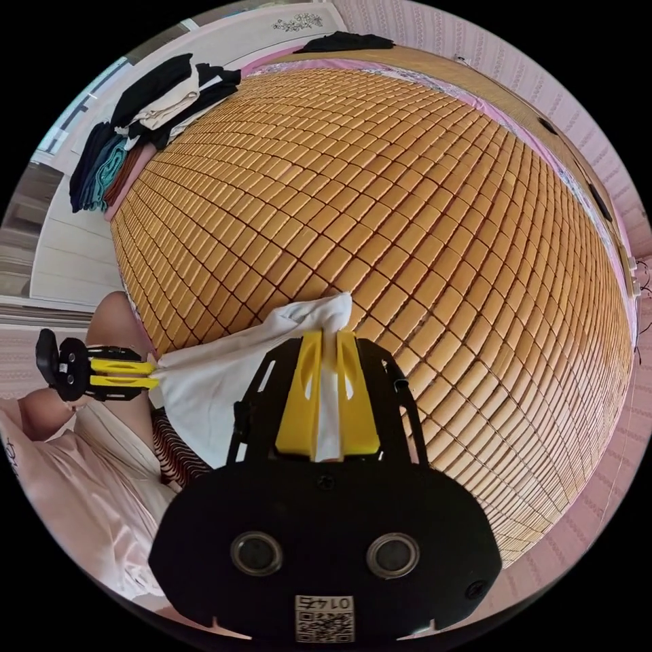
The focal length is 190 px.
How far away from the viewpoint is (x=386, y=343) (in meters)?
0.172

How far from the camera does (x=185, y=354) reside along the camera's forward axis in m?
0.178

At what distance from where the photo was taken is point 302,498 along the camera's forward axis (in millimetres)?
40

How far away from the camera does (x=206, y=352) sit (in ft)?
0.580

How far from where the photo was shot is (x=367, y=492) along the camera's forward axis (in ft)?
0.133
